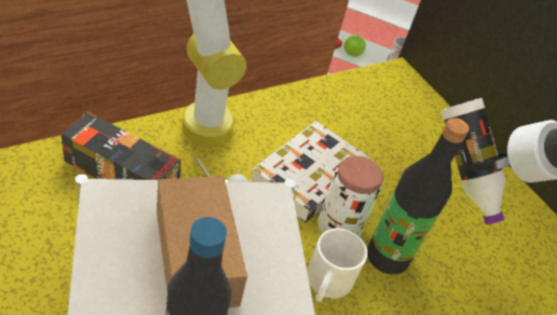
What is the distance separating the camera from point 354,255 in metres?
0.968

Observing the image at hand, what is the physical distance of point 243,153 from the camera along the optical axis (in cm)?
114.1

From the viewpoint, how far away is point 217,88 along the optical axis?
1.043m

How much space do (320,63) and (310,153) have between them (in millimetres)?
650

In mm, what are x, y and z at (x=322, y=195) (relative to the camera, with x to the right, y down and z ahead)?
(75, 66, 1056)

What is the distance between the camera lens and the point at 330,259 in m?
1.002

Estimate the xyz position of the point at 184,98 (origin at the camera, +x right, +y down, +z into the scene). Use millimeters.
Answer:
(-236, -146, 1550)

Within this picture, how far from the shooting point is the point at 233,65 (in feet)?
3.356

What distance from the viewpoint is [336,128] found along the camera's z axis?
123.4cm

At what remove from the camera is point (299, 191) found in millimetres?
1054

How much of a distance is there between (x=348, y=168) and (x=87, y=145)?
1.379 feet

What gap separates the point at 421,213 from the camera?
0.893 meters

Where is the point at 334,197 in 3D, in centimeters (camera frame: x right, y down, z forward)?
(8.8, 6.4, 97.3)

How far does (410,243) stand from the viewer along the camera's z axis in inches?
37.20
